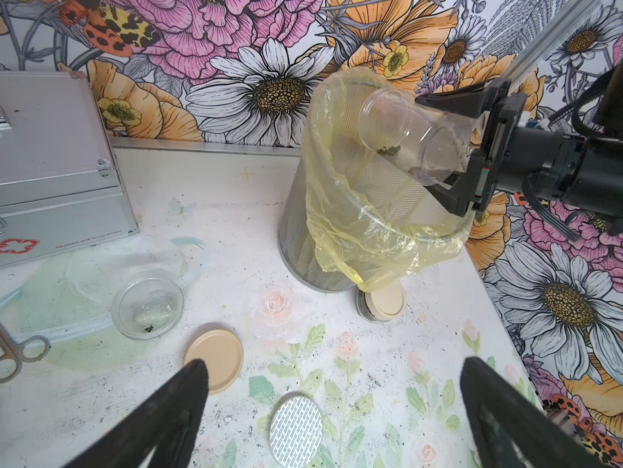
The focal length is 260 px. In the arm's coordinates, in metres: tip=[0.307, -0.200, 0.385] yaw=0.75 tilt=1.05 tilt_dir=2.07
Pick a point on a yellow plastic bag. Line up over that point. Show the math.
Yellow plastic bag: pixel (381, 228)
Where the gripper would land: (240, 386)
Offset right in the picture ≈ 0.087 m
Offset up in the picture ≈ 0.125 m
Picture right, in the arm's axes = (cos(yaw), sin(yaw)) = (cos(0.75), sin(0.75)) = (0.732, 0.682)
Picture up, in the arm's axes = (-sin(yaw), cos(yaw)) = (-0.682, 0.732)
Move = offset right · picture right + offset up · picture up = 0.087 · (0.732, 0.682) + 0.125 · (-0.682, 0.732) = (-0.022, 0.151) m
New position = tip + move = (0.307, -0.200) + (-0.022, 0.151) = (0.285, -0.049) m
Distance to move = √((-0.022)² + 0.151²) = 0.153 m
Lined up before moving (within 0.02 m)? 0.153 ≥ 0.02, so no
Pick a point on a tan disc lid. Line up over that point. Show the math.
Tan disc lid: pixel (218, 346)
Where the gripper would land: (240, 386)
Offset right in the picture ≈ -0.041 m
Offset up in the picture ≈ 0.048 m
Picture right, in the arm's axes = (cos(yaw), sin(yaw)) = (cos(0.75), sin(0.75)) = (0.732, 0.682)
Picture up, in the arm's axes = (-sin(yaw), cos(yaw)) = (-0.682, 0.732)
Move = offset right · picture right + offset up · picture up = -0.041 · (0.732, 0.682) + 0.048 · (-0.682, 0.732) = (-0.063, 0.007) m
New position = tip + move = (0.307, -0.200) + (-0.063, 0.007) = (0.244, -0.193) m
Distance to move = √((-0.063)² + 0.007²) = 0.063 m
Lined up before moving (within 0.02 m)? 0.063 ≥ 0.02, so no
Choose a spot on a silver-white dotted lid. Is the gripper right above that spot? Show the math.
Silver-white dotted lid: pixel (296, 433)
Where the gripper would land: (240, 386)
Offset right in the picture ≈ 0.087 m
Offset up in the picture ≈ -0.056 m
Picture right, in the arm's axes = (cos(yaw), sin(yaw)) = (cos(0.75), sin(0.75)) = (0.732, 0.682)
Picture up, in the arm's axes = (-sin(yaw), cos(yaw)) = (-0.682, 0.732)
Move = offset right · picture right + offset up · picture up = 0.087 · (0.732, 0.682) + (-0.056) · (-0.682, 0.732) = (0.102, 0.018) m
New position = tip + move = (0.307, -0.200) + (0.102, 0.018) = (0.409, -0.182) m
Distance to move = √(0.102² + 0.018²) = 0.104 m
Lined up (within 0.02 m)? 0.104 ≥ 0.02, so no
